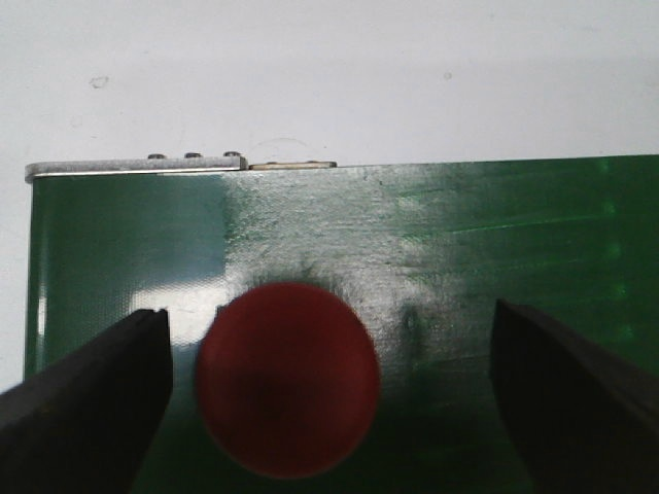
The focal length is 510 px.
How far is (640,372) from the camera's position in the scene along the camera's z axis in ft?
0.275

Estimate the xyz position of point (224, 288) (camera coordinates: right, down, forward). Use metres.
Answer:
(-0.037, 0.022, 0.178)

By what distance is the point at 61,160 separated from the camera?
0.256 meters

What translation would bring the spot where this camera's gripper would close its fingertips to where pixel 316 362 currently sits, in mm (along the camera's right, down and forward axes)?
(-3, 1, 11)

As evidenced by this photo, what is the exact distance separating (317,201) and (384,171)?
27mm

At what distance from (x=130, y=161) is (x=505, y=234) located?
0.455ft

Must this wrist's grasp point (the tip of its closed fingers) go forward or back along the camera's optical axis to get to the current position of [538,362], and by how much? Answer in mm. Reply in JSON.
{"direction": "back", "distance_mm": 19}

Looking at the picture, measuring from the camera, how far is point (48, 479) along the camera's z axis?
0.068 metres

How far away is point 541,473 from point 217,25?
253 mm

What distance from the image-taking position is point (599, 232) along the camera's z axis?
187mm

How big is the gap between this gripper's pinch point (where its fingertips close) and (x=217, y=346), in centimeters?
3.2

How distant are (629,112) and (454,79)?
0.309 feet

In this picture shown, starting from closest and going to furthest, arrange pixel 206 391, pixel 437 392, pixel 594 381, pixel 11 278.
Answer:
pixel 594 381 < pixel 206 391 < pixel 437 392 < pixel 11 278

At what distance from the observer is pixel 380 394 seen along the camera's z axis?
174 mm

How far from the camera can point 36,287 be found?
176 millimetres

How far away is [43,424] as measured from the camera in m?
0.067

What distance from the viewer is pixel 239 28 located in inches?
10.69

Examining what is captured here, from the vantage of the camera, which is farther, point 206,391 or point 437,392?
point 437,392

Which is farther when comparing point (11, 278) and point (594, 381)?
point (11, 278)

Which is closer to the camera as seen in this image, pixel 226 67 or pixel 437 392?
pixel 437 392

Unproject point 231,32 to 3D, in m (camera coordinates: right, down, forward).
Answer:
(-0.053, -0.103, 0.271)

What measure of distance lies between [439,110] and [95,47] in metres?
0.183

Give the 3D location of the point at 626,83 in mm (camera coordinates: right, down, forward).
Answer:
(159, -76, 275)

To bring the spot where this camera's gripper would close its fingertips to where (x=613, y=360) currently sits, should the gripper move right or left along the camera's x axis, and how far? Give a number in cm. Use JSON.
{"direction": "right", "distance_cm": 4.9}

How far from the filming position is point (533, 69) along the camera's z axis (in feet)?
0.900

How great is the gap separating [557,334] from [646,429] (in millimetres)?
31

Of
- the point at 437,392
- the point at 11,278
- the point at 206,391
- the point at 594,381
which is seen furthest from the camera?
the point at 11,278
